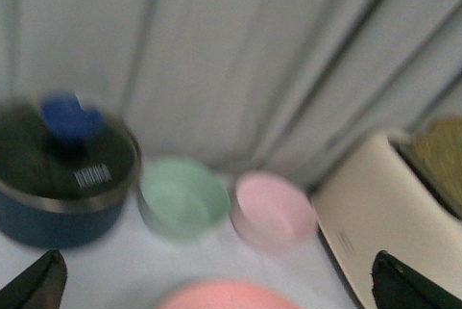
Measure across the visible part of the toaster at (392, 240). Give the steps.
Real size ~ 15.2 cm
Edge pixels: (345, 280), (442, 201)
Size in pixels = sqrt((442 - 345)**2 + (280 - 201)**2) = 125 px
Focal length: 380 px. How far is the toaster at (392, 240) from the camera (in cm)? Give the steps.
Depth = focal length * real size / size in pixels = 380 * 15.2 / 125 = 46.2 cm
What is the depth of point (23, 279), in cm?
8.5
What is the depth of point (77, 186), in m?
0.37
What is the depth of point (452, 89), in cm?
47.8
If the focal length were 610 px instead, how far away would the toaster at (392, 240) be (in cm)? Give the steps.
Depth = focal length * real size / size in pixels = 610 * 15.2 / 125 = 74.2 cm
